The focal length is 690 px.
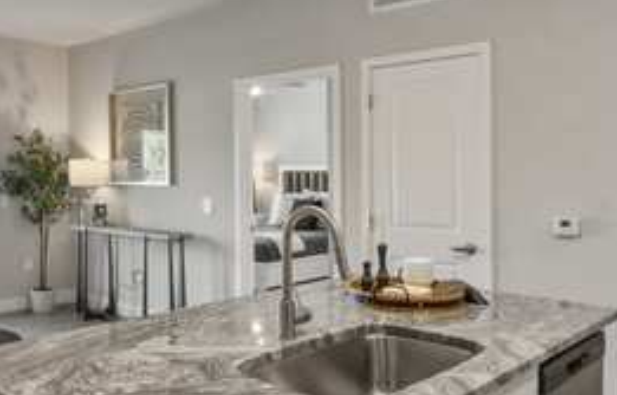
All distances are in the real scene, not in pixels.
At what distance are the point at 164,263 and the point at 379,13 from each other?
9.05 ft

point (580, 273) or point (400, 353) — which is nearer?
point (400, 353)

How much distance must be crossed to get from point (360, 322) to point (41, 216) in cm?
485

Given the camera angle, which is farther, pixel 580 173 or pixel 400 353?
pixel 580 173

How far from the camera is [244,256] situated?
5255 millimetres

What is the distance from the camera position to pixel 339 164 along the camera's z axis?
4493 mm

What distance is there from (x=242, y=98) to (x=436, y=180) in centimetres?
171

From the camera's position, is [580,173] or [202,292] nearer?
[580,173]

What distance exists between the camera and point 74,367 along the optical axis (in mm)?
1632

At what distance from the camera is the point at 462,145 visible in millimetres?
4000

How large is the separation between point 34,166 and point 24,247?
82cm

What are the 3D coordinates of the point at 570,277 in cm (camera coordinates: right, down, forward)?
(126, 39, 368)

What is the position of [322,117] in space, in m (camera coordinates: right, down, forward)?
(0.12, -0.99, 8.44)

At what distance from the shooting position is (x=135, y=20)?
18.4 feet

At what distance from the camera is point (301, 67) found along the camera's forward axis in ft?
15.4

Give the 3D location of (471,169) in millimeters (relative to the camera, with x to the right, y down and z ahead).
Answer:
(862, -165, 3975)

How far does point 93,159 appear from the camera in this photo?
619 cm

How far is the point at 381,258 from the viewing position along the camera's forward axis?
248 cm

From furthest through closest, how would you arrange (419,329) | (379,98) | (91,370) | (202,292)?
(202,292) > (379,98) > (419,329) > (91,370)

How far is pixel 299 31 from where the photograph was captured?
15.4ft

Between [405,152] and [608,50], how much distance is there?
118cm

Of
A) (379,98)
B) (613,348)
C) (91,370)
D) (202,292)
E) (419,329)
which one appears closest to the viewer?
(91,370)

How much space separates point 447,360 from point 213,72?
371 cm
